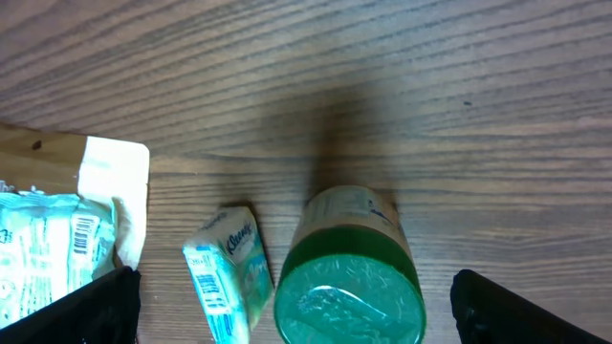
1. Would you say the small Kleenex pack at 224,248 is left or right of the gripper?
left
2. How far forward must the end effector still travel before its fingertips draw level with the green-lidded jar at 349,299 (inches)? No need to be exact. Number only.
1
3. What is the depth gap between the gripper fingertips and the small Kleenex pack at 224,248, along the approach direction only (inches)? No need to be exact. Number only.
3
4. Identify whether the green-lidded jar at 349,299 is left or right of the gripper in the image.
right
